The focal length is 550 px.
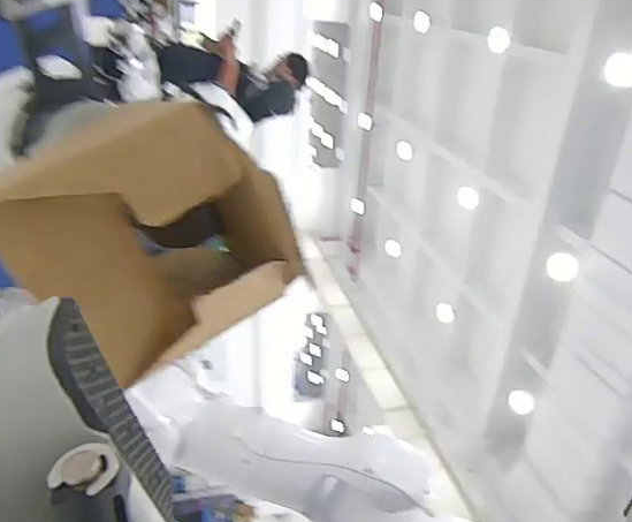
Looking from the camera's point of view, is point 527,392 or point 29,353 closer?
point 29,353

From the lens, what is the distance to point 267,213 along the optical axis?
200 mm

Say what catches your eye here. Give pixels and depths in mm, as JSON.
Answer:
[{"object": "carton", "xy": [138, 237], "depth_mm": 205}]

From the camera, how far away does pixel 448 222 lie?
6698 mm

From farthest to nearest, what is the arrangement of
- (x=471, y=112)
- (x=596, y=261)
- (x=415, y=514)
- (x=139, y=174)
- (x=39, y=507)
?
(x=471, y=112)
(x=596, y=261)
(x=415, y=514)
(x=139, y=174)
(x=39, y=507)

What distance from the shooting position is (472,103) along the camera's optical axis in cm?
617.6

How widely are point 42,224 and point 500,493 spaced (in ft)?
21.540

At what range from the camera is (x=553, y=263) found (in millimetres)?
5117

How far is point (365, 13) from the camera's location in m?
7.928

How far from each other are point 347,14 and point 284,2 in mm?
873

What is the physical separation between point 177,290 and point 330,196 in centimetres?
822.9

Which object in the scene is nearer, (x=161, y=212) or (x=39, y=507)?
(x=39, y=507)

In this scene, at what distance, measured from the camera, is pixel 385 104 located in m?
7.907

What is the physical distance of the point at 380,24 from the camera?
7.890 m

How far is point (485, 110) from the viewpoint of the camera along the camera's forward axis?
5.883 m

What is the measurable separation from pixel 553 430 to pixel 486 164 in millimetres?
2849

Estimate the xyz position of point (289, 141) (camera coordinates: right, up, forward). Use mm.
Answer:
(-352, 1661, 8027)

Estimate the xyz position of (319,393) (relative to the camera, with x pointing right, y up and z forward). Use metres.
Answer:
(0.046, -1.916, 7.925)
